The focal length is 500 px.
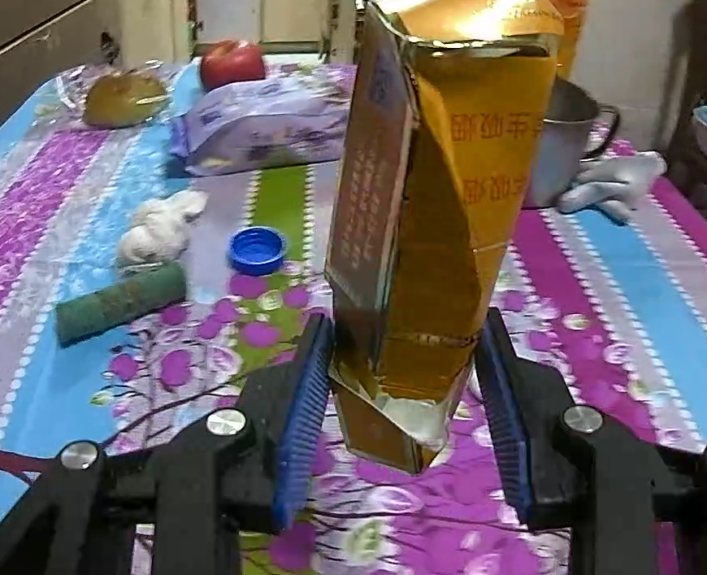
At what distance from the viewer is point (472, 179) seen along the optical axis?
0.244ft

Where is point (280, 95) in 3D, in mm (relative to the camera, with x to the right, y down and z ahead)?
(-68, -169, 419)

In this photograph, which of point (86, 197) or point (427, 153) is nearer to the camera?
point (427, 153)

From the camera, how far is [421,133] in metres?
0.069

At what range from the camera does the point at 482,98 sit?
6.7 cm

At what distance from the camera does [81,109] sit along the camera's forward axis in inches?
19.12

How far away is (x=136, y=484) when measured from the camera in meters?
0.071

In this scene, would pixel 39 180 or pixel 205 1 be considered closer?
pixel 39 180

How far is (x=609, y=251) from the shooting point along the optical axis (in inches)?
14.73

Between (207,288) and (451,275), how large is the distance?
0.859 feet

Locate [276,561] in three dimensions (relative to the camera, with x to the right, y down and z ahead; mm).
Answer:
(-37, 126, 201)

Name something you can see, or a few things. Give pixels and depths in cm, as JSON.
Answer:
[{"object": "purple packet", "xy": [263, 127], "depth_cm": 39.9}, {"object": "white wad", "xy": [158, 227], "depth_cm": 31.1}, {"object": "apple", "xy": [233, 61], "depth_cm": 48.2}, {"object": "blue bottle cap", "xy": [256, 249], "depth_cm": 34.4}, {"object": "crushed gold drink carton", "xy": [441, 190], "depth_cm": 7.5}, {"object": "green scrub roll", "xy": [121, 313], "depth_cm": 28.5}]

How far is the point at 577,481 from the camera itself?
6.8cm

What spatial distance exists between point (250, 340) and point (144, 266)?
85mm

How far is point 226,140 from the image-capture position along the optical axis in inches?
15.70

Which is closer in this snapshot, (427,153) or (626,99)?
(427,153)

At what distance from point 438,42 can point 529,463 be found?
65 millimetres

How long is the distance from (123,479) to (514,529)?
7.92 inches
